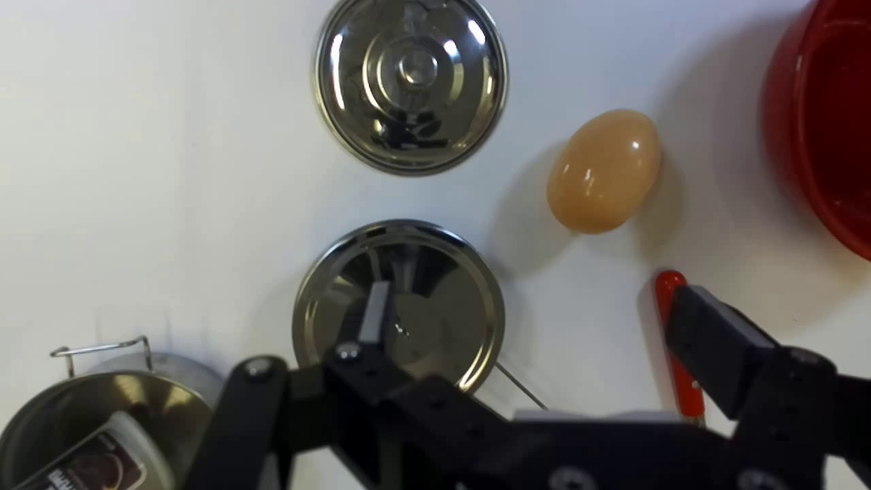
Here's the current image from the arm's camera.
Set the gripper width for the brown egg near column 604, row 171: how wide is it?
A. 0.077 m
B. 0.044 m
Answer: B
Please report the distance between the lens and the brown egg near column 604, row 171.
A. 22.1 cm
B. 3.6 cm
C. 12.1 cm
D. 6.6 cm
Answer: A
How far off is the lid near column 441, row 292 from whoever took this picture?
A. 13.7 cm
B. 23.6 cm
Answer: B
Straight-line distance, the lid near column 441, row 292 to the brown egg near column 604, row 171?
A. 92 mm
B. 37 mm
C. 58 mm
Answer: A
